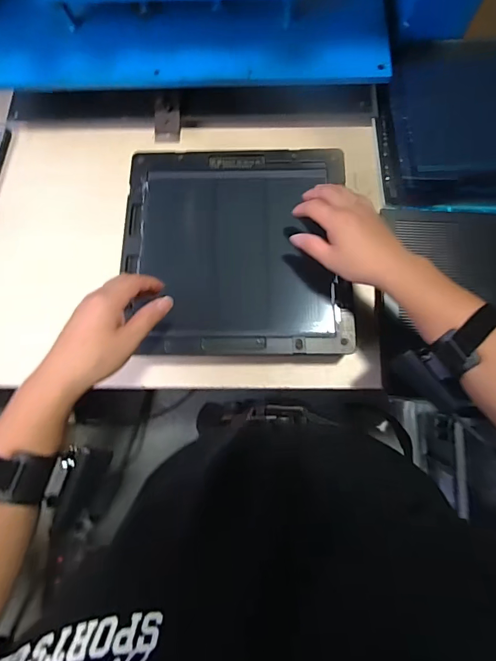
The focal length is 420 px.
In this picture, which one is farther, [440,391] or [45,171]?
[45,171]

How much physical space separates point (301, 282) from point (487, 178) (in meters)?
0.28

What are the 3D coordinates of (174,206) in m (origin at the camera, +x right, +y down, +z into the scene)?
(-0.097, -0.168, 0.535)

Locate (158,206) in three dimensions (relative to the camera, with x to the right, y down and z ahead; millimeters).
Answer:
(-117, -167, 535)

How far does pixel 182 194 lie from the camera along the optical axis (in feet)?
1.76

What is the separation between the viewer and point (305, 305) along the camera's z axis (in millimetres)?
512

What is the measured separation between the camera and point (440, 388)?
40.3 cm

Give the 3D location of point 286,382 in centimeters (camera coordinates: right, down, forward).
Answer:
(5.3, 6.1, 58.7)

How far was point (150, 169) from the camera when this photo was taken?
0.54 meters

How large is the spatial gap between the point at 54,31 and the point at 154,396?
3.170 feet

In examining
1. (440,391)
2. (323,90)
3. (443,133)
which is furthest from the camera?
(323,90)

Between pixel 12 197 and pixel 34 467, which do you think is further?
pixel 12 197

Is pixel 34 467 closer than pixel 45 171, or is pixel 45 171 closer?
pixel 34 467

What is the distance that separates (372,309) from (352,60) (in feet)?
1.11

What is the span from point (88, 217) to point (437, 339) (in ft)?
1.77

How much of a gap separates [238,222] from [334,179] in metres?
0.14

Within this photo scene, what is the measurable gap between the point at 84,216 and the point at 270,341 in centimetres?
37.3

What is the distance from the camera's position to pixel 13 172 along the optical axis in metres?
0.62

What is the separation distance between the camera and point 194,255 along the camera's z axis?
530 mm

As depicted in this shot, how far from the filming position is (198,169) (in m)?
0.54

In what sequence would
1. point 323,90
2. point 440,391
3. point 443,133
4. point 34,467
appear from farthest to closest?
point 323,90 > point 443,133 > point 440,391 > point 34,467

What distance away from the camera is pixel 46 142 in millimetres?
616

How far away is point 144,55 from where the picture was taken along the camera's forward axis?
52.5 centimetres
